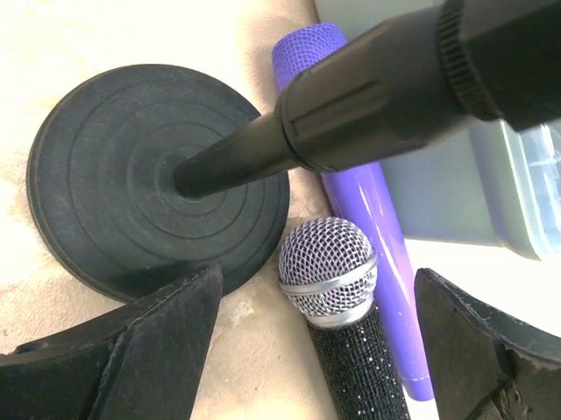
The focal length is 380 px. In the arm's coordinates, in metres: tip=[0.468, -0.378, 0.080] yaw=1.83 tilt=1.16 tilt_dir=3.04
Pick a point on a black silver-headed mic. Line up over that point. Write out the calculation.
Black silver-headed mic: pixel (327, 254)
Where the gripper would land: (257, 276)
Offset right in the picture ≈ 0.018 m
Offset up in the picture ≈ 0.010 m
Picture right, in the arm's axes = (cos(yaw), sin(yaw)) = (cos(1.83), sin(1.83)) = (-0.256, 0.967)
Picture up, in the arm's axes = (-sin(yaw), cos(yaw)) = (-0.967, -0.256)
Move = offset right × picture right + offset up × picture up = 0.018 × (-0.256, 0.967) + 0.010 × (-0.967, -0.256) = (-0.014, 0.015) m
Goal = tip + move = (0.468, -0.378) + (-0.014, 0.015) = (0.454, -0.363) m
Distance to move = √((-0.014)² + 0.015²) = 0.021 m
Lined up already (within 0.02 m)? 0.021 ≥ 0.02, so no
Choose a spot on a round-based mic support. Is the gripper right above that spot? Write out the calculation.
Round-based mic support: pixel (131, 235)
Where the gripper would land: (257, 276)
Offset right in the picture ≈ -0.058 m
Offset up in the picture ≈ 0.014 m
Picture right, in the arm's axes = (cos(yaw), sin(yaw)) = (cos(1.83), sin(1.83)) = (-0.256, 0.967)
Picture up, in the arm's axes = (-sin(yaw), cos(yaw)) = (-0.967, -0.256)
Move = offset right × picture right + offset up × picture up = -0.058 × (-0.256, 0.967) + 0.014 × (-0.967, -0.256) = (0.001, -0.060) m
Goal = tip + move = (0.468, -0.378) + (0.001, -0.060) = (0.469, -0.438) m
Distance to move = √(0.001² + (-0.060)²) = 0.060 m
Lined up (within 0.02 m)? 0.060 ≥ 0.02, so no
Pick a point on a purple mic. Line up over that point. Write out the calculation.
Purple mic: pixel (355, 187)
Where the gripper would land: (257, 276)
Offset right in the picture ≈ 0.040 m
Offset up in the picture ≈ 0.047 m
Picture right, in the arm's axes = (cos(yaw), sin(yaw)) = (cos(1.83), sin(1.83)) = (-0.256, 0.967)
Picture up, in the arm's axes = (-sin(yaw), cos(yaw)) = (-0.967, -0.256)
Move = offset right × picture right + offset up × picture up = 0.040 × (-0.256, 0.967) + 0.047 × (-0.967, -0.256) = (-0.056, 0.027) m
Goal = tip + move = (0.468, -0.378) + (-0.056, 0.027) = (0.412, -0.351) m
Distance to move = √((-0.056)² + 0.027²) = 0.062 m
Lined up already (within 0.02 m)? 0.062 ≥ 0.02, so no
